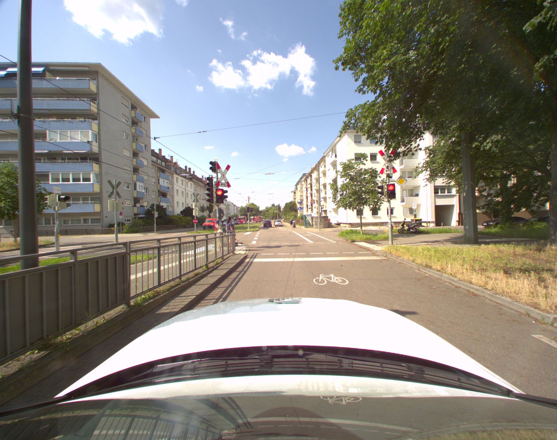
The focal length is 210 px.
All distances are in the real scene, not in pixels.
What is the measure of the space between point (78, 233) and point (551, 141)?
42.1 m

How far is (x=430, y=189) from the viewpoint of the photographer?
95.9 ft

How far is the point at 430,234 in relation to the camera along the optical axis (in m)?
15.6

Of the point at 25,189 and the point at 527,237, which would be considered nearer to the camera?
the point at 25,189

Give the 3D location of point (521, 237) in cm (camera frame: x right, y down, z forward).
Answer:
(1202, 92, 1047)

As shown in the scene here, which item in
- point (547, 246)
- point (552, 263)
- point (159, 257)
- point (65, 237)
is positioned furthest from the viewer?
point (65, 237)

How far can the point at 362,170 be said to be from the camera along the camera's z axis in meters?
15.5

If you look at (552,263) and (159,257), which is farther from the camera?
(552,263)

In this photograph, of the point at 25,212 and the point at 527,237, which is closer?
the point at 25,212

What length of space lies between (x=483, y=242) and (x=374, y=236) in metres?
5.55

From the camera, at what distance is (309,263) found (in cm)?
681

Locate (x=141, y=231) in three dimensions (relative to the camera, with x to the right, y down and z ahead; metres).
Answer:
(-20.61, 1.79, 30.42)

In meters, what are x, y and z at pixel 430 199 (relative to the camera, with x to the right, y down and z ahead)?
(20.78, -2.66, 29.23)

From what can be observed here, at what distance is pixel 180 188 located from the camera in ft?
187

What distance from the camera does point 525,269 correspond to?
4.82 metres

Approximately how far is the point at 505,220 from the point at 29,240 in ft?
95.3

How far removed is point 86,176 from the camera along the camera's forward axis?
2782cm

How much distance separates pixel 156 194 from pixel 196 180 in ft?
92.3

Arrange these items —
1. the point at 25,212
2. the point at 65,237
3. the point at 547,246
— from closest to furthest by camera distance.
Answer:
the point at 25,212 < the point at 547,246 < the point at 65,237

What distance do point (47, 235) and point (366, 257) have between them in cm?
803

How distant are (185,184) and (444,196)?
2358 inches

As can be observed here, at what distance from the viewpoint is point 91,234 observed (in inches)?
1140

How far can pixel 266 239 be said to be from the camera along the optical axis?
15.5m
